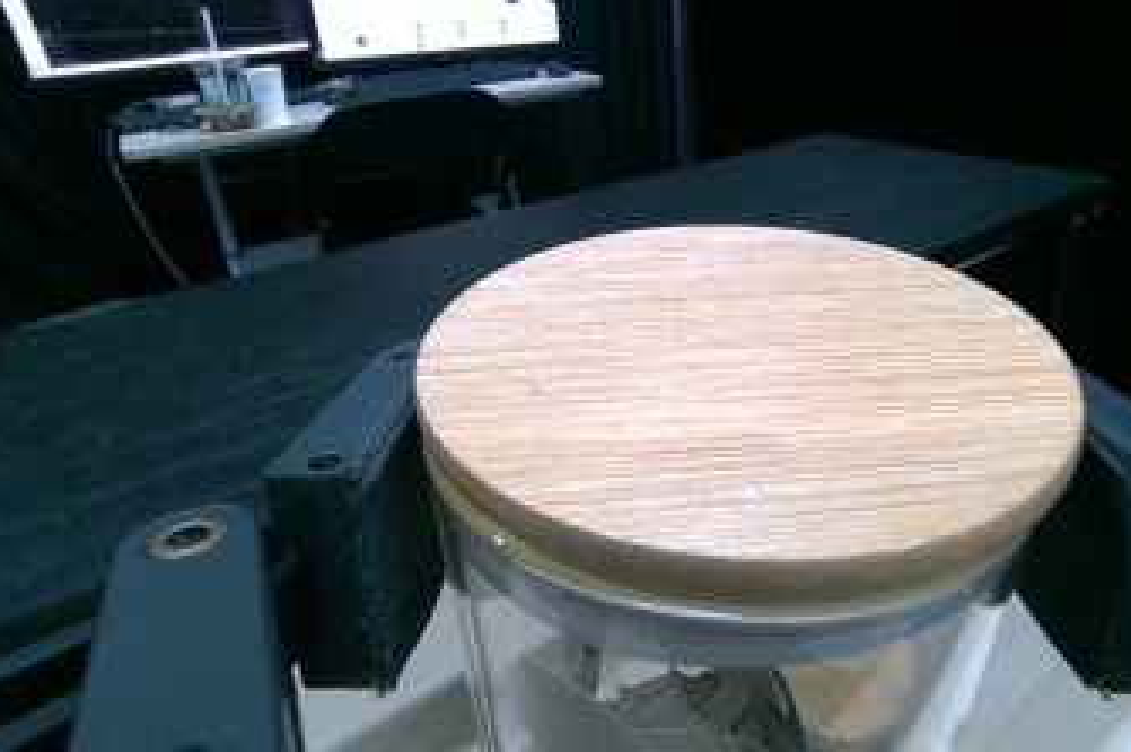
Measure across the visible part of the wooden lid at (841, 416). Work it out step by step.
Real size ≈ 5.7 cm
Edge pixels: (421, 416), (1081, 416)
Size in the image = 1081 − 421 = 660 px
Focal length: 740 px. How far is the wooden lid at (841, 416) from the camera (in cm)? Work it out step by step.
Distance = focal length × real size ÷ size in the image = 740 × 5.7 ÷ 660 = 6.4 cm
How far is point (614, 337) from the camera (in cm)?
7.1
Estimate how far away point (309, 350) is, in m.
0.265
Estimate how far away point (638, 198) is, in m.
0.422
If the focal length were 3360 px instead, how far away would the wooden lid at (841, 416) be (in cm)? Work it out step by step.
Distance = focal length × real size ÷ size in the image = 3360 × 5.7 ÷ 660 = 29.0 cm
